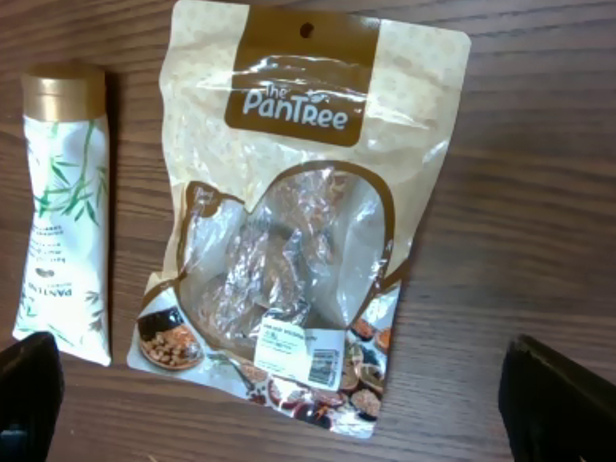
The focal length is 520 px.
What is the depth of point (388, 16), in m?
0.26
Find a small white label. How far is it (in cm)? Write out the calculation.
Pixel: (299, 353)
Opposite edges: (256, 346), (342, 361)
Size in the image = √((342 - 256)² + (361 - 346)²) = 87 px
Actual size ≈ 4.9 cm
Depth = focal length · actual size / size in the image = 520 · 4.9 / 87 = 29.3 cm
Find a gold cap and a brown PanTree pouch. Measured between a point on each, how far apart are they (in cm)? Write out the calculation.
Gold cap: pixel (62, 86), depth ≈ 29.2 cm
Brown PanTree pouch: pixel (311, 94), depth ≈ 26.0 cm
Difference in the image plane ≈ 14.0 cm
Depth difference = 29.2 - 26.0 = 3.2 cm
Distance = √(difference in the image plane² + depth difference²) = √(14.0² + 3.2²) = 14.4 cm
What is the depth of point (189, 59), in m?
0.28
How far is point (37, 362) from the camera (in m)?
0.09
